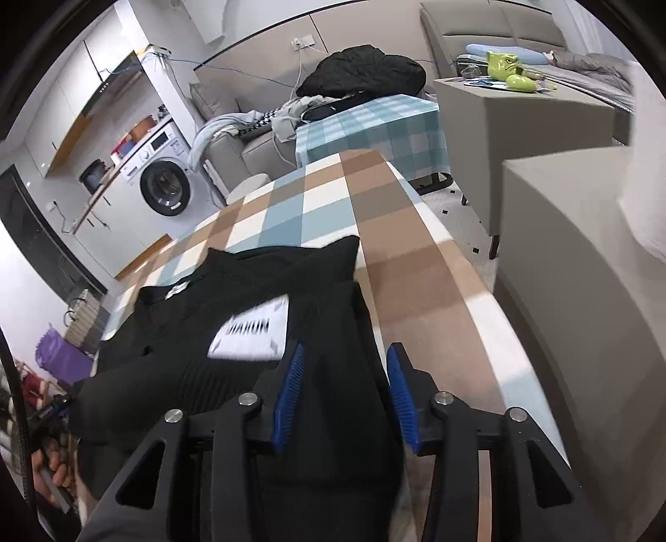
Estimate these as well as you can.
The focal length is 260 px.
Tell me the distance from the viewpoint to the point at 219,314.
approximately 25.9 cm
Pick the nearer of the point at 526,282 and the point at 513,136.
the point at 526,282
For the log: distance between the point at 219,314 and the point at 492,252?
approximately 86.8 cm
